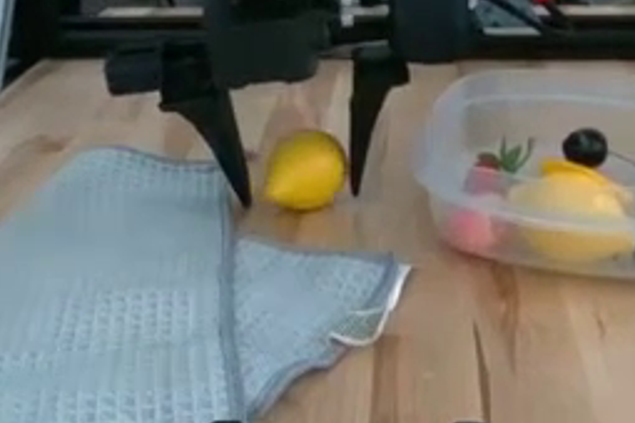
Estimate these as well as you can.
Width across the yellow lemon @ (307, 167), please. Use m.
The yellow lemon @ (307, 167): about 0.041 m.
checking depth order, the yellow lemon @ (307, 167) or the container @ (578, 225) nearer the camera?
The container is nearer the lens.
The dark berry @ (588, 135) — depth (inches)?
That's 18.6 in.
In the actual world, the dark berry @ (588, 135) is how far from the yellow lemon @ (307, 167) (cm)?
They're about 16.9 cm apart.
